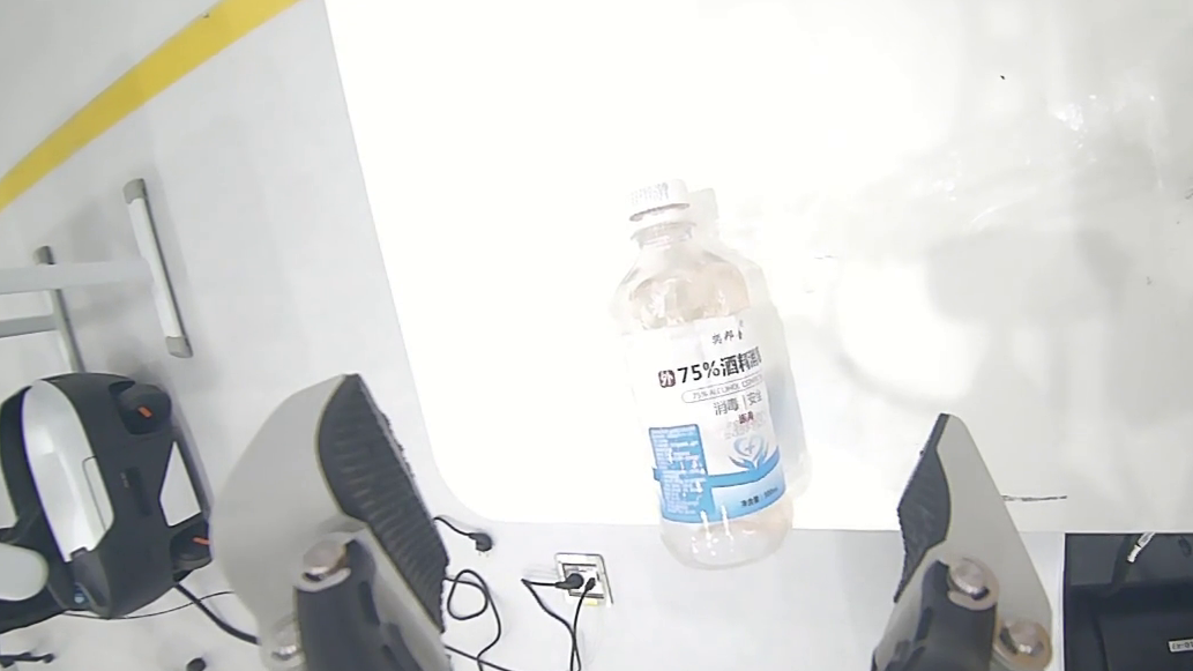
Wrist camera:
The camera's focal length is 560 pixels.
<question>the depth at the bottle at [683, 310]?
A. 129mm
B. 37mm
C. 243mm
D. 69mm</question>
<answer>C.</answer>
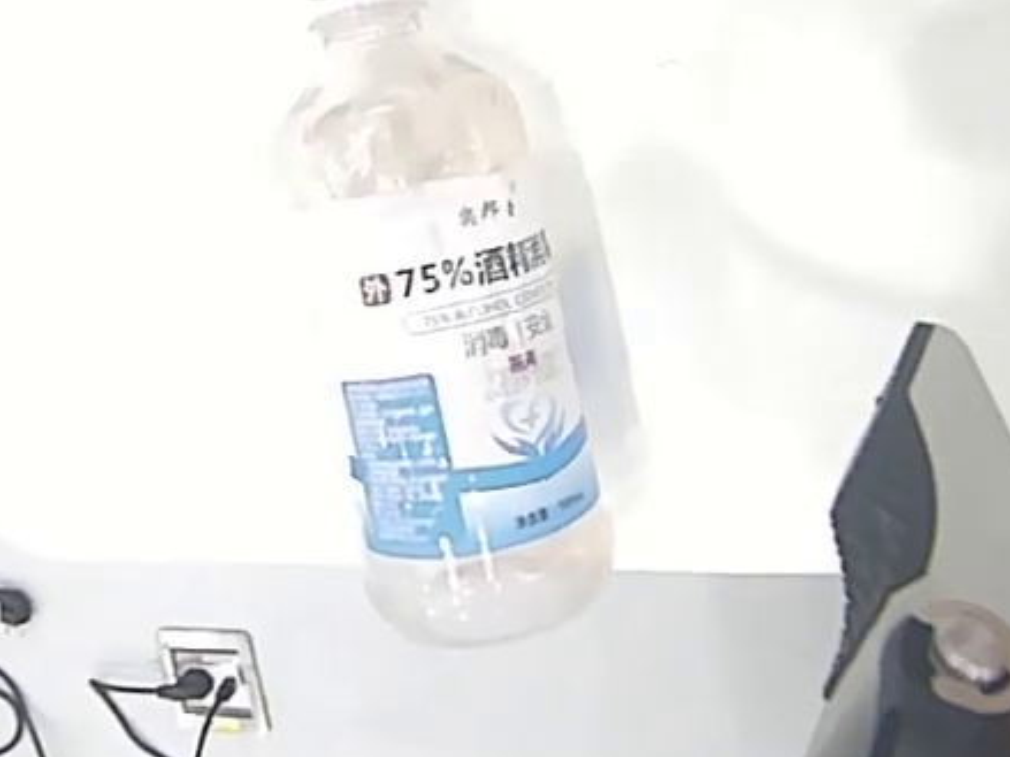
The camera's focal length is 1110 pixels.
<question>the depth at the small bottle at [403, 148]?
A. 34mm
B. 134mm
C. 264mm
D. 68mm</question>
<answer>C.</answer>
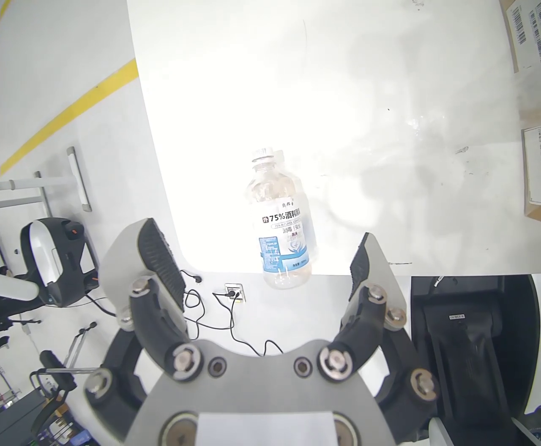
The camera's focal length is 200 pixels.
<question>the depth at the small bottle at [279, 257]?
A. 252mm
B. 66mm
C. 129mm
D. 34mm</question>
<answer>A.</answer>
